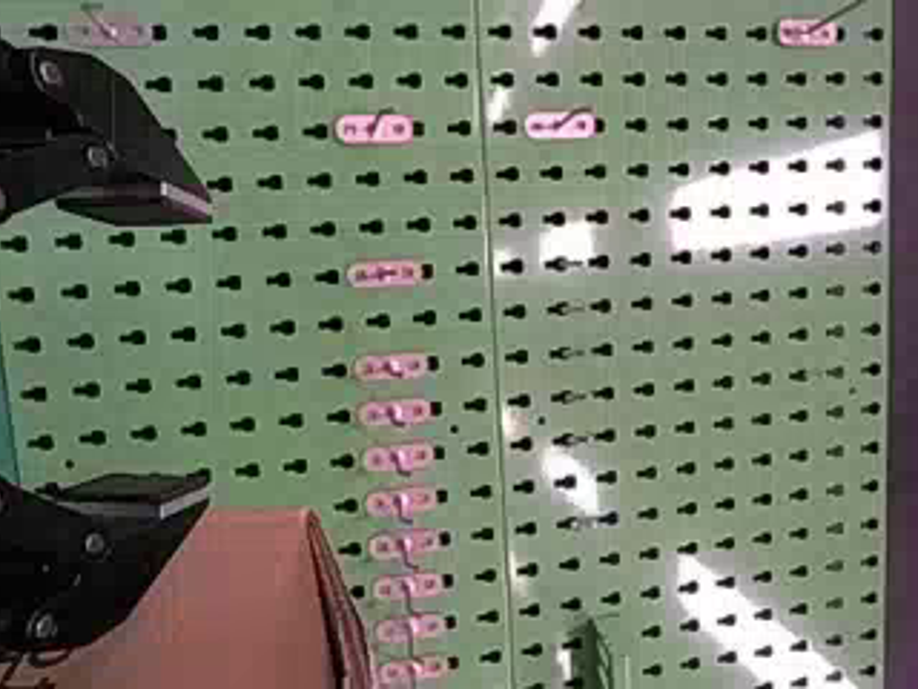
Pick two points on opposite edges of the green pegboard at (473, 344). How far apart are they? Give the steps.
Actual span: about 96.2 cm
Endpoints: (4, 344), (885, 344)
Span in pixels = 885 - 4 = 881 px
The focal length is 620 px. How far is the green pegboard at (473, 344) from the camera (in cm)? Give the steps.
Distance from the camera = focal length * actual span / span in pixels = 620 * 96.2 / 881 = 67.7 cm
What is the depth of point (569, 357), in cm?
68.9
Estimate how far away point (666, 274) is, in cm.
69.1
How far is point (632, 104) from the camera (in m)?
0.67
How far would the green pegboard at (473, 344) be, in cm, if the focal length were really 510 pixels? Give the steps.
Distance from the camera = focal length * actual span / span in pixels = 510 * 96.2 / 881 = 55.7 cm
